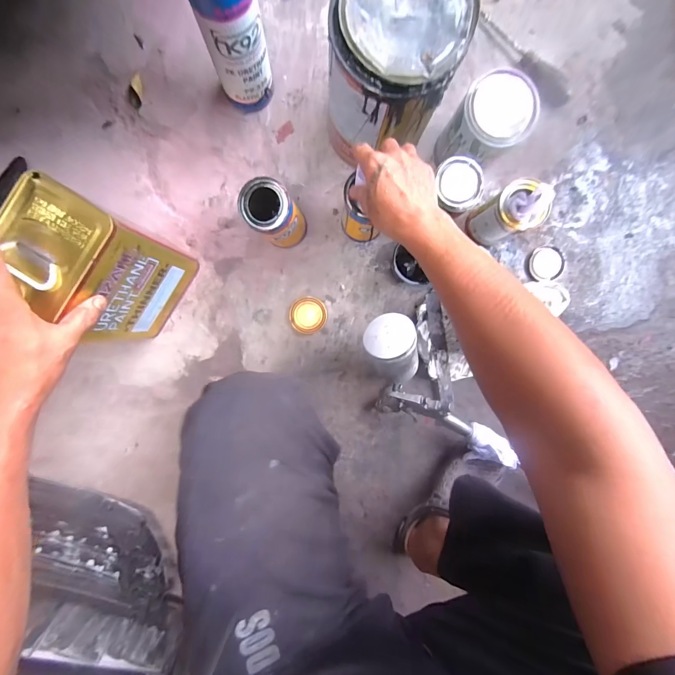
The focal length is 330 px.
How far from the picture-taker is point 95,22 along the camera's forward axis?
55.6 centimetres

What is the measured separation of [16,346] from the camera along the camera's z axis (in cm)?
31.4

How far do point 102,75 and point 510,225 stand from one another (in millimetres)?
712

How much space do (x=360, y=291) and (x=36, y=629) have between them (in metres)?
0.80

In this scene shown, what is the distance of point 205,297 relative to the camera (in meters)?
0.59

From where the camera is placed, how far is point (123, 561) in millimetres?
597

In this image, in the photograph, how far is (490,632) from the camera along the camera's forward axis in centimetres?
35.1

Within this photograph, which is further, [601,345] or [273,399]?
[601,345]

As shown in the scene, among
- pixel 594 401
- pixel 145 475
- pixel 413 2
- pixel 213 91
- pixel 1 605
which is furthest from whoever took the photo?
pixel 145 475

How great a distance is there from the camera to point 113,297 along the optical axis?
415 millimetres

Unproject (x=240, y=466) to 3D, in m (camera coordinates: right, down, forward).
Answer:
(-0.094, 0.125, 0.319)

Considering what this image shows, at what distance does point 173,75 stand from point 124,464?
69.7 centimetres

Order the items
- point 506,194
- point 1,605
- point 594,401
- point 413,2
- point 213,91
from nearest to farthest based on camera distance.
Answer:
point 594,401 < point 1,605 < point 413,2 < point 506,194 < point 213,91

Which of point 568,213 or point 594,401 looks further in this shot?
point 568,213

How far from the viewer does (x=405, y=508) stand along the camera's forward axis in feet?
2.10

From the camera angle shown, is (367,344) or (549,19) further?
(549,19)

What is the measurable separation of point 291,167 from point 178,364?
1.326 ft

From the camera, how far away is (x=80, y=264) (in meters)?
0.35

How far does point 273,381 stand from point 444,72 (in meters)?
0.40

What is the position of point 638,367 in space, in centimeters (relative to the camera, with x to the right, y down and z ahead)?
(56.8, 5.6, 62.2)

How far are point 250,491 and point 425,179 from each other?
37.8 cm

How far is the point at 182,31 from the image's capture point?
551 millimetres

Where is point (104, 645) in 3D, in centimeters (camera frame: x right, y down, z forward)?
(-39.7, 52.5, 56.3)
